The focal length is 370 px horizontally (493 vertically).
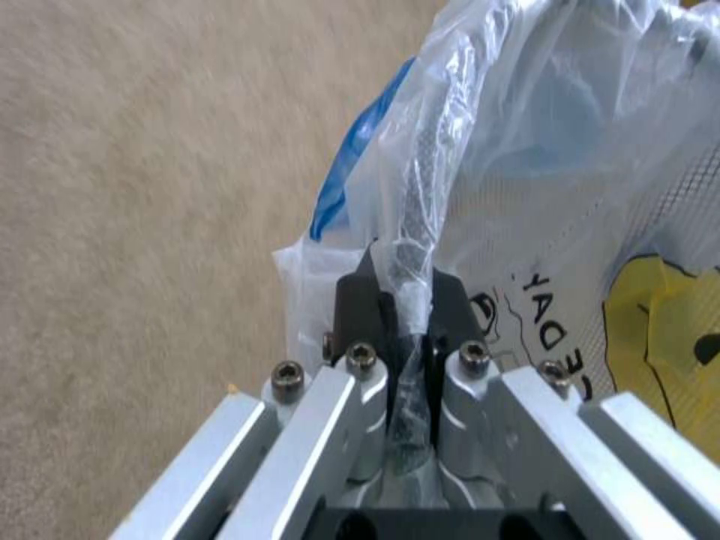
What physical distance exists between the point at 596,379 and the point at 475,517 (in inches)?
8.77

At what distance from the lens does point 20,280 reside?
0.37 meters

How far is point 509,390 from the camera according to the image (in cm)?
8.1

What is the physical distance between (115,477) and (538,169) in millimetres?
410

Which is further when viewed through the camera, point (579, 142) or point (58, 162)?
point (58, 162)

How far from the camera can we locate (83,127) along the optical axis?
0.44 m

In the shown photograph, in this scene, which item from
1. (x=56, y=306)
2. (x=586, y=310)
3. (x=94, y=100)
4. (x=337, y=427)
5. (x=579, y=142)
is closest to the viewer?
(x=337, y=427)

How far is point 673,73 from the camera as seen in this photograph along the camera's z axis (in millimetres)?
169

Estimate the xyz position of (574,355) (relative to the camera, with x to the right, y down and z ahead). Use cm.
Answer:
(14.1, 4.0, 24.3)

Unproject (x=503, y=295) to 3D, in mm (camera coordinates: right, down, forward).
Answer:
(93, 10, 241)

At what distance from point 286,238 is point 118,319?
211 mm

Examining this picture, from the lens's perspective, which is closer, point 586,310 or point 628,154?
point 628,154

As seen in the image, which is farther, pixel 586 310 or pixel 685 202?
pixel 586 310

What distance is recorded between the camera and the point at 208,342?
16.88 inches

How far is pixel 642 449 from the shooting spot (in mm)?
70

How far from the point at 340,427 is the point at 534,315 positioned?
0.20 m

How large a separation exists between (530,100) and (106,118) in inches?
19.58

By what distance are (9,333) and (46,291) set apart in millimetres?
41

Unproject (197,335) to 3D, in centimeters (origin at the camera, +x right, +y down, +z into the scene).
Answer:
(-19.3, 5.3, 42.5)

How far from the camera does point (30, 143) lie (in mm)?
410

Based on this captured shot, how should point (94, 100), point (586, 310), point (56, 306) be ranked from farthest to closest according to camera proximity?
point (94, 100) > point (56, 306) > point (586, 310)

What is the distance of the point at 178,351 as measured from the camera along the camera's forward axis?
0.41 metres

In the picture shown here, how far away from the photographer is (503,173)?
0.20 metres
